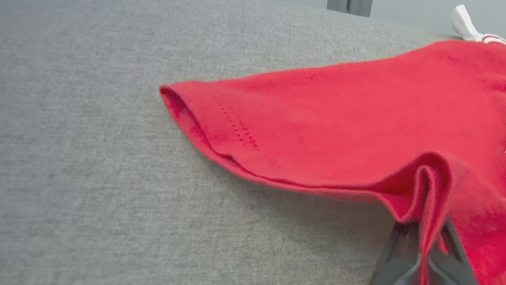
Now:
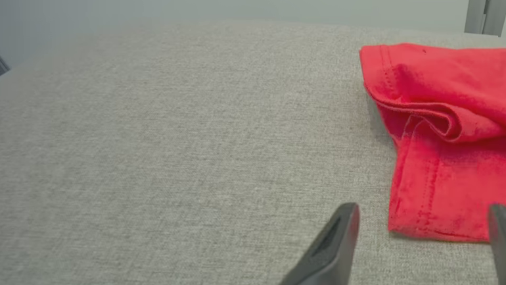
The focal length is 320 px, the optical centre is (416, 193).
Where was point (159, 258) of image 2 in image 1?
out of view
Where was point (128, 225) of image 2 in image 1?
out of view
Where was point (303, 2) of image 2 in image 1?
out of view
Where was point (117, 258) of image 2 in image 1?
out of view
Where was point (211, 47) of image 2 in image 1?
out of view
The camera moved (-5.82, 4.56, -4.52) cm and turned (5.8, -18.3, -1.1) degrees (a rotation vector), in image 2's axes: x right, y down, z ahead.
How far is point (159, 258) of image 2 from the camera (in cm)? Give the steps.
Same point in image 1: out of view, so can't triangulate
Estimated depth: about 13.5 cm
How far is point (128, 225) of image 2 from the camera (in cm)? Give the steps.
Same point in image 1: out of view, so can't triangulate
Estimated depth: about 14.4 cm
